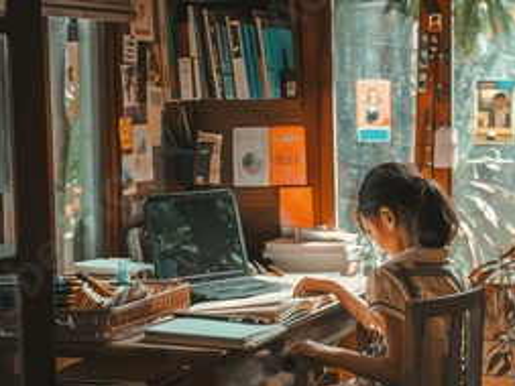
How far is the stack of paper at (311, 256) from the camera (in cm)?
467.2
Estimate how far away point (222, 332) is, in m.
3.55
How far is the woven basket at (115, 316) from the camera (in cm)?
358.0
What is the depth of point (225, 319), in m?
3.78
